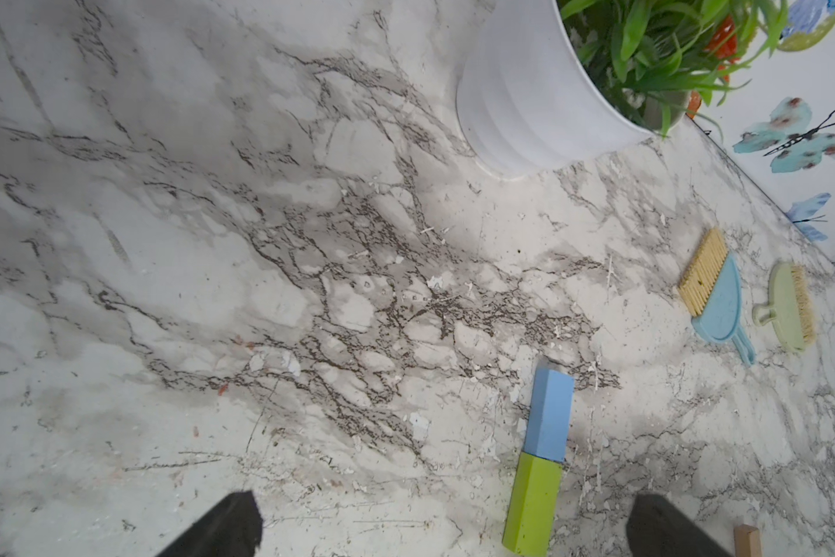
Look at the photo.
The distance from the camera to the green bar at (x=533, y=504) is 27.4 centimeters.
In this image, the green bar at (x=533, y=504) sits on the gripper's right.
